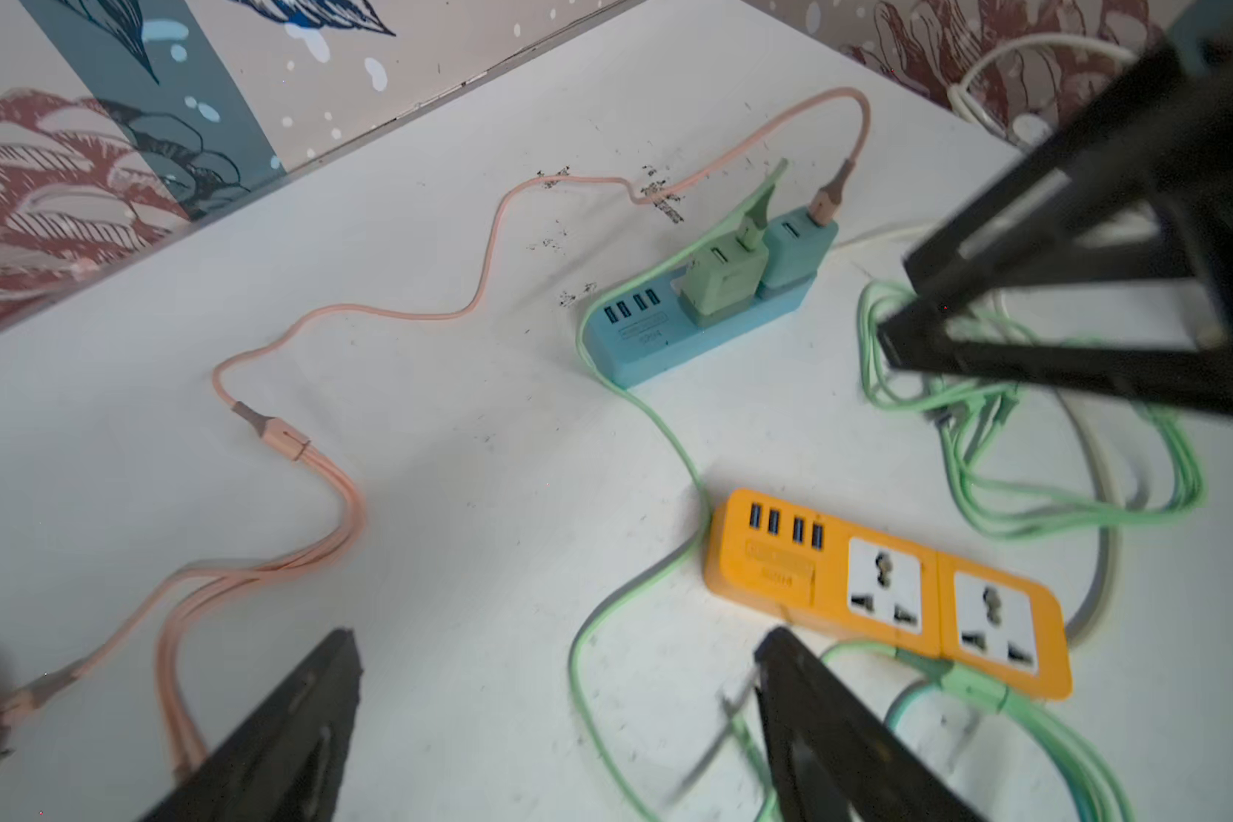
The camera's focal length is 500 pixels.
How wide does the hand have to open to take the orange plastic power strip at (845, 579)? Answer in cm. roughly 5.0 cm
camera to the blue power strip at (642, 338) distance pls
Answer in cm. roughly 31.2 cm
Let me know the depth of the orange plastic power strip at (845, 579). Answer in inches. roughly 9.7 in
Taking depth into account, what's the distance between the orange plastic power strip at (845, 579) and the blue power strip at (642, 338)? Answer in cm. roughly 15.9 cm
